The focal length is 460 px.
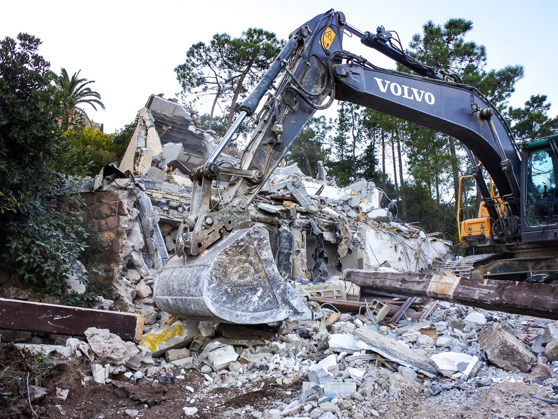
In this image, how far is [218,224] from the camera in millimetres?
4323

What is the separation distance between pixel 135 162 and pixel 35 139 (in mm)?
11793

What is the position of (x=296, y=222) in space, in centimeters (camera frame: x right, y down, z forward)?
(41, 31, 1086)

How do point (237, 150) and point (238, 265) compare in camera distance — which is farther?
point (237, 150)

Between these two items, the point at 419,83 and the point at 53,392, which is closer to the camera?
the point at 53,392

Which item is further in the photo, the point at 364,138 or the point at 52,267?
the point at 364,138

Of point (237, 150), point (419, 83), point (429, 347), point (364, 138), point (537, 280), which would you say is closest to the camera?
point (429, 347)

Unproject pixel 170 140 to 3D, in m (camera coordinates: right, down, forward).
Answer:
(-4.50, -2.86, 19.05)

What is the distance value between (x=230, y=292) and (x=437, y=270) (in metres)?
12.8

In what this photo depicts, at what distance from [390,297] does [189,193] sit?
4.87 m

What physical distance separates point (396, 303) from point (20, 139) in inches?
210

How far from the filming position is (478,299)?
4539 millimetres

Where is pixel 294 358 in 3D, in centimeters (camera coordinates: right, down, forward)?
(15, 144, 447)

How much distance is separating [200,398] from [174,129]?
650 inches

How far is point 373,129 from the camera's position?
28.6m

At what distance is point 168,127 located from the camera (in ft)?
61.6

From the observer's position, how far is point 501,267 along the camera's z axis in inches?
286

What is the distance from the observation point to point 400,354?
417cm

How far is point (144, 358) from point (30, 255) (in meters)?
2.19

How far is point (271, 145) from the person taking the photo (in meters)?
4.80

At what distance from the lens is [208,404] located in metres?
3.59

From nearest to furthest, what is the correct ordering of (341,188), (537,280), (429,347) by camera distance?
1. (429,347)
2. (537,280)
3. (341,188)

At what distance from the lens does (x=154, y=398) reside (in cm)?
361
